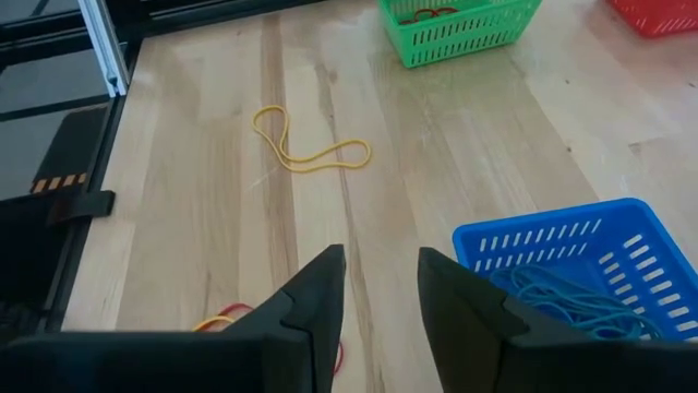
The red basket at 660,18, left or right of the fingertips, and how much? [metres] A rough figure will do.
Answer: Right by 0.28 m
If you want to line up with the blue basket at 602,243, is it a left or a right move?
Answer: Right
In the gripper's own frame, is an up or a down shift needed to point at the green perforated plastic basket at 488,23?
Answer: Up
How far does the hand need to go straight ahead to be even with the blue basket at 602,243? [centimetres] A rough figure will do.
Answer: 10 cm
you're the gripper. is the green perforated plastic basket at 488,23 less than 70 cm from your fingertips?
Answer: Yes
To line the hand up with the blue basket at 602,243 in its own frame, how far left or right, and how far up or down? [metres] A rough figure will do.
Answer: Right by 0.15 m, down by 0.05 m
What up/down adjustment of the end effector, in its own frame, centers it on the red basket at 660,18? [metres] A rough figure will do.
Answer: Up by 0.10 m
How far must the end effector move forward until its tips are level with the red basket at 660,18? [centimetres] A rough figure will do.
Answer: 27 cm
